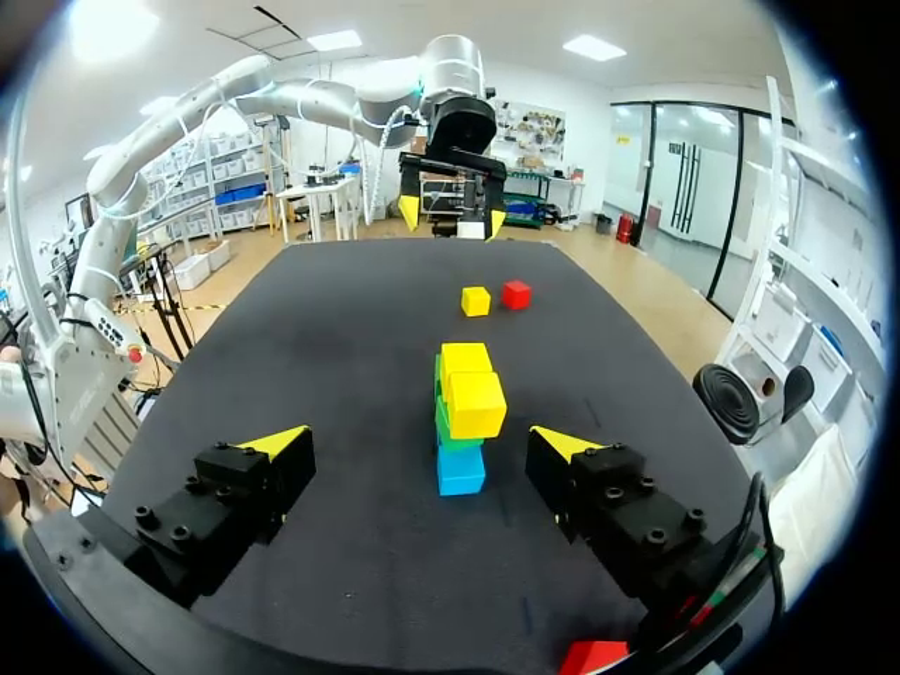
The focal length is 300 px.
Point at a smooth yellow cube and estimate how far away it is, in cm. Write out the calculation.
Location: (460, 357)
Edge pixels: (440, 372), (490, 372)
Span in pixels = 490 − 440 = 50 px
Physical span ≈ 3.2 cm
Depth = focal length × physical span ÷ span in pixels = 300 × 3.2 ÷ 50 = 19.2 cm
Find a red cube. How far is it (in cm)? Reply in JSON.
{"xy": [516, 294], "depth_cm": 41.5}
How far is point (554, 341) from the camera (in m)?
0.363
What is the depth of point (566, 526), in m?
0.066
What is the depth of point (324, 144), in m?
3.439
